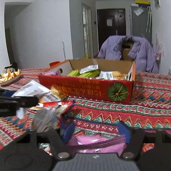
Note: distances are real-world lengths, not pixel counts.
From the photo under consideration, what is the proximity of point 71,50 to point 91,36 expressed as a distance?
5.286 feet

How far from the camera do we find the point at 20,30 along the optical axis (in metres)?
3.039

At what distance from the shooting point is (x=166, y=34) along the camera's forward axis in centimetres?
115.2

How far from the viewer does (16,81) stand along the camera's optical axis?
1.887 feet

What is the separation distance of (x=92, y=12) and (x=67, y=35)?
6.564 feet

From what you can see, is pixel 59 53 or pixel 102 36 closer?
pixel 59 53

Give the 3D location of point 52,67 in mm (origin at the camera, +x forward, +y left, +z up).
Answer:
(458, 143, 81)

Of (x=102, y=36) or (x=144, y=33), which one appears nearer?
(x=144, y=33)

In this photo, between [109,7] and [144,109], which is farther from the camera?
[109,7]

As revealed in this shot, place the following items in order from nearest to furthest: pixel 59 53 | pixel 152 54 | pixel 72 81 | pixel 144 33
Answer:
pixel 72 81
pixel 152 54
pixel 144 33
pixel 59 53

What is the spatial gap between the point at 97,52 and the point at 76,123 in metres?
4.748

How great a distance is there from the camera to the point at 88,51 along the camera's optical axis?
153.19 inches

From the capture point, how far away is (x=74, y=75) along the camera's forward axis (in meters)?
0.458

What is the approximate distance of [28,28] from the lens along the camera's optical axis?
2.896 m

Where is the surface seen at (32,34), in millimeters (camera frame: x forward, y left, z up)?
(2961, 1717, 1640)

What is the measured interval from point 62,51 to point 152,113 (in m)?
2.948

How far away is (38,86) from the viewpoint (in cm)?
20.3

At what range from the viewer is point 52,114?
22.9 cm

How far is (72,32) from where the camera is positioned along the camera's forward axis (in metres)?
2.679

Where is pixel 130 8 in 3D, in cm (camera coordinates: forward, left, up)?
(211.7, -105.9, 200.6)

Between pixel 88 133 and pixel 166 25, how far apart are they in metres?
1.749

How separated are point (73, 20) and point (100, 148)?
3076 millimetres

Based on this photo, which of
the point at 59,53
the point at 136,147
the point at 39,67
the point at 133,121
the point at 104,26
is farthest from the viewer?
the point at 104,26
